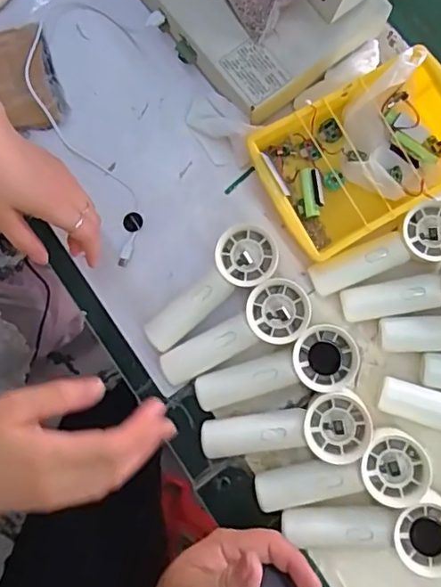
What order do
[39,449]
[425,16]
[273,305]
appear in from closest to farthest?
[39,449], [273,305], [425,16]

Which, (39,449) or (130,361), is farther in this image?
(130,361)

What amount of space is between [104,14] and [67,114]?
0.122 metres

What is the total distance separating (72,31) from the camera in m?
0.584

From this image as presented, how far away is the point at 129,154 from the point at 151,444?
0.317m

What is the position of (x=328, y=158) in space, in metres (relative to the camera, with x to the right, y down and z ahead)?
(0.105, -0.133, 0.531)

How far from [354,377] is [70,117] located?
0.385 metres

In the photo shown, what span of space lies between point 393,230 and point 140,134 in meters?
0.278

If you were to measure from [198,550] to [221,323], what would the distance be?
0.181m

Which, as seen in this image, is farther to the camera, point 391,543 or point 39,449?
point 391,543

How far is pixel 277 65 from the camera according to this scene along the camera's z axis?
1.660 ft

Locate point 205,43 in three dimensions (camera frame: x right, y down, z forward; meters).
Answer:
(-0.015, -0.244, 0.516)

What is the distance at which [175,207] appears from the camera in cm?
57.0

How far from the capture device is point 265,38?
0.506 metres

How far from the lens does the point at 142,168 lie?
0.573 m

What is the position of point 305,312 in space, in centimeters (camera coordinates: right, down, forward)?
(7.7, 1.4, 51.7)

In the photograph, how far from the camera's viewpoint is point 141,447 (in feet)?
1.219

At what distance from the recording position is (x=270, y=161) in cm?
54.1

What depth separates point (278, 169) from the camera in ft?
1.803

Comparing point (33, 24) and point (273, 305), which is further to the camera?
point (33, 24)

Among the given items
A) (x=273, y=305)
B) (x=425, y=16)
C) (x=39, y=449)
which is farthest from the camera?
(x=425, y=16)

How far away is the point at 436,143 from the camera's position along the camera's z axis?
0.534 meters

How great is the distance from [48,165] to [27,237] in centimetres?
6.0
